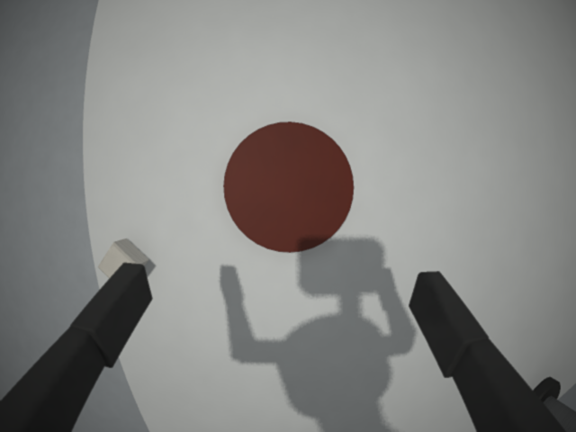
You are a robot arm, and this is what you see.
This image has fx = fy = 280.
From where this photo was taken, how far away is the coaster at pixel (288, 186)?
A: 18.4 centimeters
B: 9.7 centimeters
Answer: A: 18.4 centimeters
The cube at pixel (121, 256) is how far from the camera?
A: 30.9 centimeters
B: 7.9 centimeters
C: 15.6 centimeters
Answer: C: 15.6 centimeters
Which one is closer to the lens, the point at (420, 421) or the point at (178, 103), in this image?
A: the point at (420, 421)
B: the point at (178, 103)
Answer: B: the point at (178, 103)
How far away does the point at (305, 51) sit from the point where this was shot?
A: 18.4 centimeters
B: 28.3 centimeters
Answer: A: 18.4 centimeters
